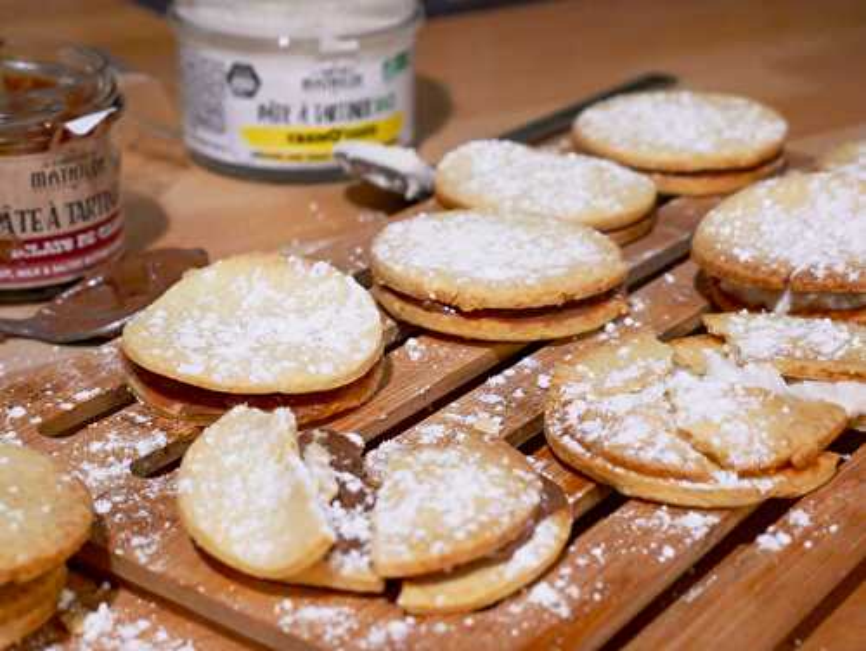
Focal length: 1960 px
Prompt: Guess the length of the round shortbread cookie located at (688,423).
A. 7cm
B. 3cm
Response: A. 7cm

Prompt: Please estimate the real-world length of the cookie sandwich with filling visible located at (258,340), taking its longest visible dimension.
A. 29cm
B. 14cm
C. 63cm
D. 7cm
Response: D. 7cm

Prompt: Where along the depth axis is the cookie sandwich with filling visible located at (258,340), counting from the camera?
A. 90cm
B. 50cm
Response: B. 50cm

